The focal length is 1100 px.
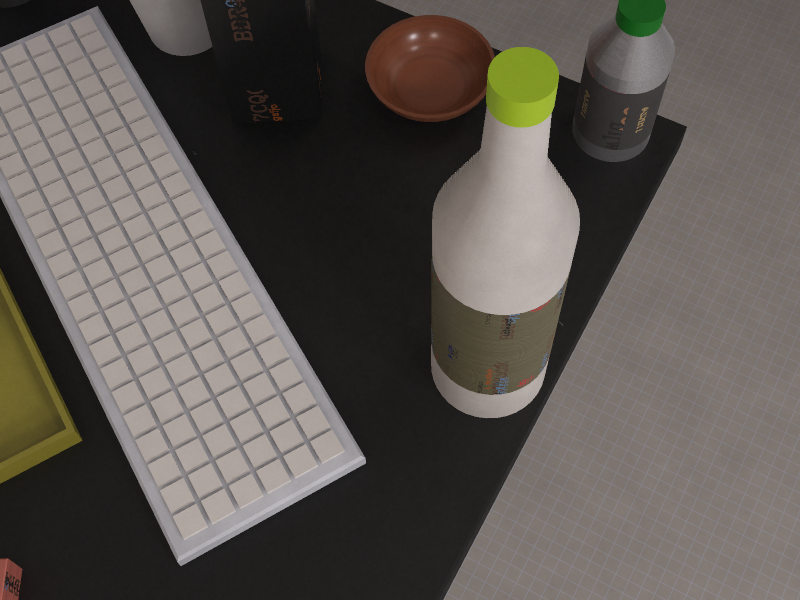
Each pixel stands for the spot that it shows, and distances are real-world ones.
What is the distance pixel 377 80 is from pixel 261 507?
33.5 cm

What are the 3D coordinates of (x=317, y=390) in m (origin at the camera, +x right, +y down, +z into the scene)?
(-0.053, 0.059, 0.709)

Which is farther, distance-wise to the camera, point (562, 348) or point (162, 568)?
point (562, 348)

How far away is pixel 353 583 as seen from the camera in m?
0.666

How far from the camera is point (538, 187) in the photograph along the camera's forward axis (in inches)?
20.33

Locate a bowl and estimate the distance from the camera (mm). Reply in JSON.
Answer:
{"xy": [429, 67], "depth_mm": 841}

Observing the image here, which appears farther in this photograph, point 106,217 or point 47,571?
point 106,217

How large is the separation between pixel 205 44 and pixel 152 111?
7.6 cm

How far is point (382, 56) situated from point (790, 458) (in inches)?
31.74

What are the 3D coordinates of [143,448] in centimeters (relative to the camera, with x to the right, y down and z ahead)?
(-16.1, 9.3, 69.0)

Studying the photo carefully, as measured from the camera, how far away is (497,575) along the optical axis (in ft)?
4.226

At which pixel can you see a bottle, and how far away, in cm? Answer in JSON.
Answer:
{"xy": [623, 81], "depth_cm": 72.2}

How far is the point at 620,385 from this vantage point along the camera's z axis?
1.395 metres

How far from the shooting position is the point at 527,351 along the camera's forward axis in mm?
629

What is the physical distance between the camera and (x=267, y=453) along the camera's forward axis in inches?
27.05

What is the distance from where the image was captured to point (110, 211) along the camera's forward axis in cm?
77.2

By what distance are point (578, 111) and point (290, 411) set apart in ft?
0.978

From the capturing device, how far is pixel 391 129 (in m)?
0.820

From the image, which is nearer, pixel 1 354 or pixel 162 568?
pixel 162 568
